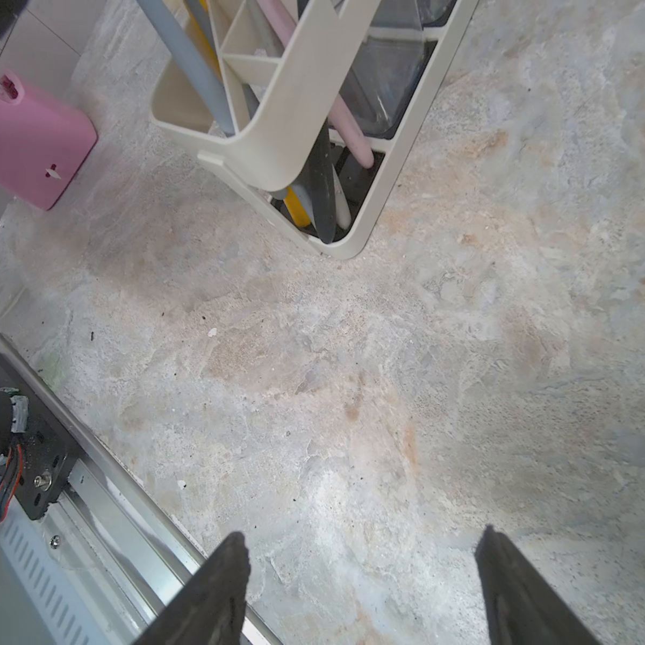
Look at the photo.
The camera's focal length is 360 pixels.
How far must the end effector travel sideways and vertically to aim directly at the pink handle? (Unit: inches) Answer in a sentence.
In the plane normal to the approach direction, the tool must move to align with the pink handle by 0.6 inches to the left and 4.0 inches up.

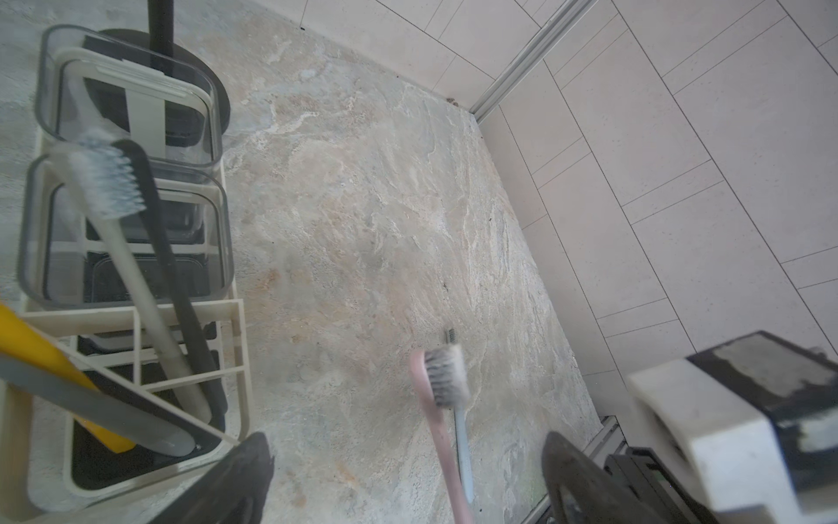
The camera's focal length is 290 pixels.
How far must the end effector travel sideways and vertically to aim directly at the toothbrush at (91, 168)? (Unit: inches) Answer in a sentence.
In the plane normal to the approach direction, the tool must move to align with the toothbrush at (91, 168) by 3.5 inches to the left and 3.0 inches up.

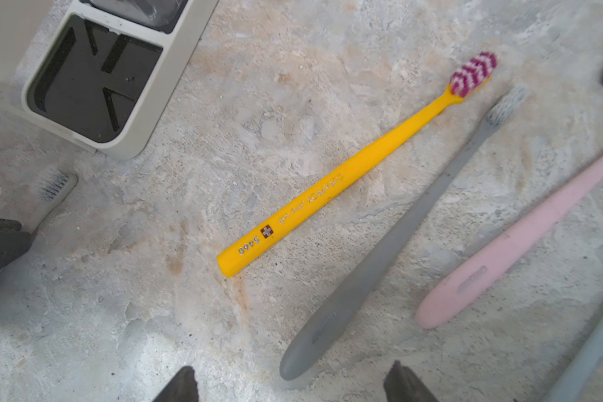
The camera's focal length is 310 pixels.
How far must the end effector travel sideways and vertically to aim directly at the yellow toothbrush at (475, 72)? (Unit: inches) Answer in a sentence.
In the plane normal to the approach direction, the tool must move to align with the yellow toothbrush at (475, 72) by 3.7 inches to the right and 2.9 inches up.

